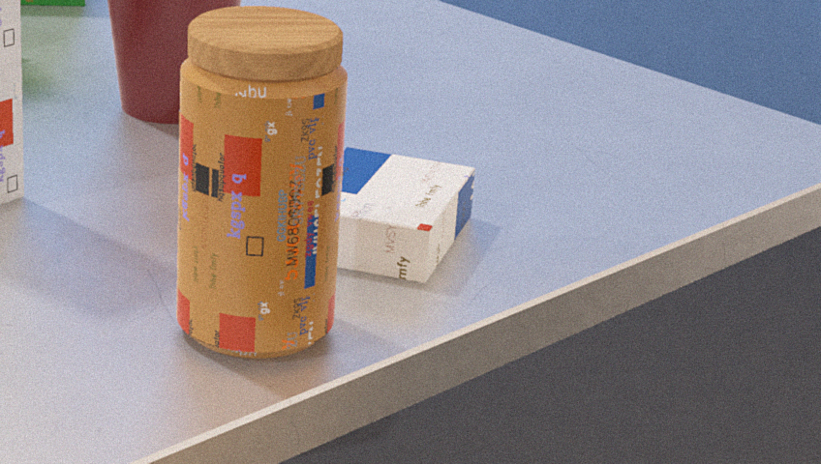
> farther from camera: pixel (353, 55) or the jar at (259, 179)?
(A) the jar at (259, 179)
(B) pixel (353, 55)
(B) pixel (353, 55)
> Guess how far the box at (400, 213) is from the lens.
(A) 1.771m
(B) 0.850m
(B) 0.850m
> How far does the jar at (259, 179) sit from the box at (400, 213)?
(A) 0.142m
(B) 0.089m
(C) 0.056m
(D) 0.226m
(A) 0.142m
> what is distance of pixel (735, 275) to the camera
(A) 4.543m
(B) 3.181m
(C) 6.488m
(B) 3.181m
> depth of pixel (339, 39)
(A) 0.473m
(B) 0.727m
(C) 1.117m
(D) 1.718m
(B) 0.727m
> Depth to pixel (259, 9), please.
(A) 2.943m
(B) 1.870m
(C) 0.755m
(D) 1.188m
(C) 0.755m
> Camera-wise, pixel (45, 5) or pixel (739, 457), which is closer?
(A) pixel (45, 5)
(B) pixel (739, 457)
(A) pixel (45, 5)
